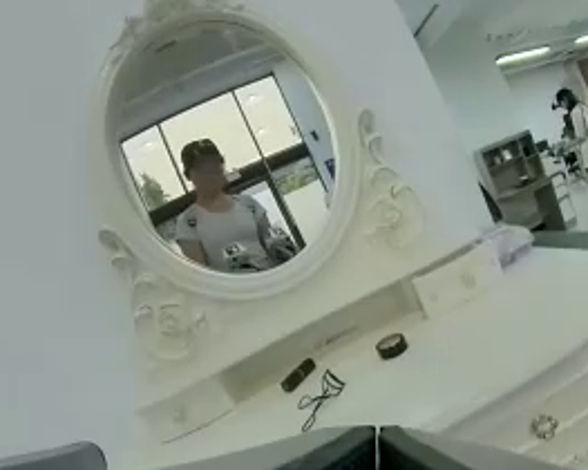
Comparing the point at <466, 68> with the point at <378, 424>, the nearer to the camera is the point at <378, 424>.
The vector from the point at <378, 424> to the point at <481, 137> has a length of 396 cm.
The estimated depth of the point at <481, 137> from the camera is 344 cm.
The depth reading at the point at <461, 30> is 342 cm.
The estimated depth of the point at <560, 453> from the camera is 29 cm.
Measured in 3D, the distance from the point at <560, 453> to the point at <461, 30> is 449 cm.
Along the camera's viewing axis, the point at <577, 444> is 29 cm out.
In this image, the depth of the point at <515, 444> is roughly 30 cm.
